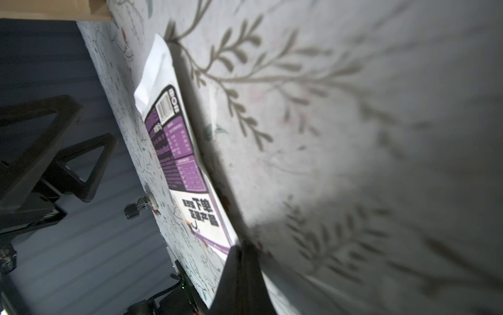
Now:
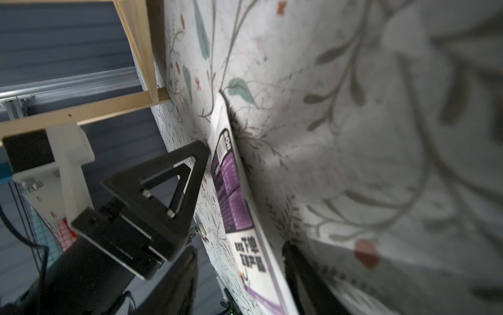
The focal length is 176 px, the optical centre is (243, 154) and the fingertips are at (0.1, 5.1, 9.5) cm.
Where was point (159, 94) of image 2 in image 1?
[91, 3]
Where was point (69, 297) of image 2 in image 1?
out of view
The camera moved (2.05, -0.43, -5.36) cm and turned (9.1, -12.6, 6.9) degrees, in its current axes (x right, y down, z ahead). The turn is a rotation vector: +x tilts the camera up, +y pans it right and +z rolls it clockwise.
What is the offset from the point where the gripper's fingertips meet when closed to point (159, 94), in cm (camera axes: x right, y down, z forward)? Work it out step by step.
Match in image 1: (91, 3)
Lens distortion: small
Corrected for the turn = (91, 3) rotated by (-9.1, 12.6, -6.9) degrees = (148, 75)
Shift in y = 75 - 94 = -19 px
Pixels from centre = 75 - 154 = -79 px
Depth = (focal length * move down - pixels from centre * move ahead) / shift = (176 * (-0.43) - (-79) * (-5.36)) / (-19) = (-75.68 - 423.44) / (-19) = -499.12 / (-19) = 26.3 cm
Right of the camera ≈ -12.6 cm
Down from the camera ≈ -8.3 cm
Offset = (right, down, depth) - fingertips = (-12.6, -8.3, 26.3) - (0.1, 5.1, 9.5) = (-12.7, -13.4, 16.8) cm
Between the fingers? no
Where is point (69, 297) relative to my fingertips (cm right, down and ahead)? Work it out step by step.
Match in image 1: out of view, so can't triangulate
Depth ≈ 13.2 cm
Right of the camera ≈ -13.0 cm
Down from the camera ≈ 10.0 cm
Offset = (right, down, depth) - fingertips = (-13.0, 10.0, 13.2) - (0.1, 5.1, 9.5) = (-13.1, 4.9, 3.7) cm
Between the fingers? no
